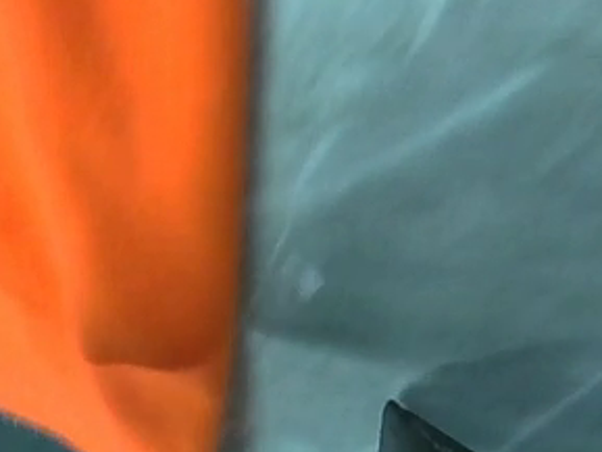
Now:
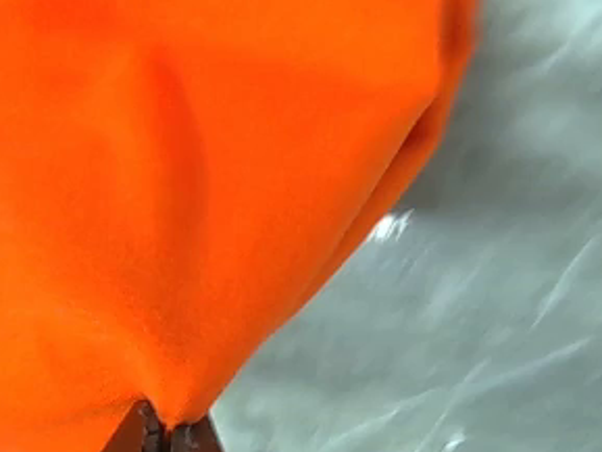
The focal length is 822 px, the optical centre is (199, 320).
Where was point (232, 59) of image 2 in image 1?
out of view
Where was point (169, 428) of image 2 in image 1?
on the gripper
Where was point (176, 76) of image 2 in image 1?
out of view
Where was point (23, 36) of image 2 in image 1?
out of view
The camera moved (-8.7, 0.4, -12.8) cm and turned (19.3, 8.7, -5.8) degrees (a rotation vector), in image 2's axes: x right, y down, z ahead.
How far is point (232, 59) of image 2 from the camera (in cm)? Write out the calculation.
Match in image 1: out of view, so can't triangulate
Depth by eye ≈ 24.0 cm
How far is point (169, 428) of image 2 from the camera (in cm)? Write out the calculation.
Match in image 1: it moves with the camera, so can't triangulate
Depth by eye ≈ 12.9 cm
